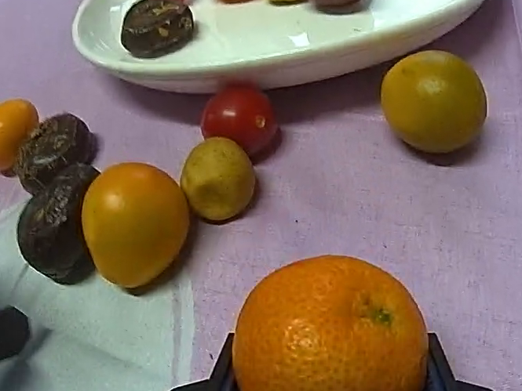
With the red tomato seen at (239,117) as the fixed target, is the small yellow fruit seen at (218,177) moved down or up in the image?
up
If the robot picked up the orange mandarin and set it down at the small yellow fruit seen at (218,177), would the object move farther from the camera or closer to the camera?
farther
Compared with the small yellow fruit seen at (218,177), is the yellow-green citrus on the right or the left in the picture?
right
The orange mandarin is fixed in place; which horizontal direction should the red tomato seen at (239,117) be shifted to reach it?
right
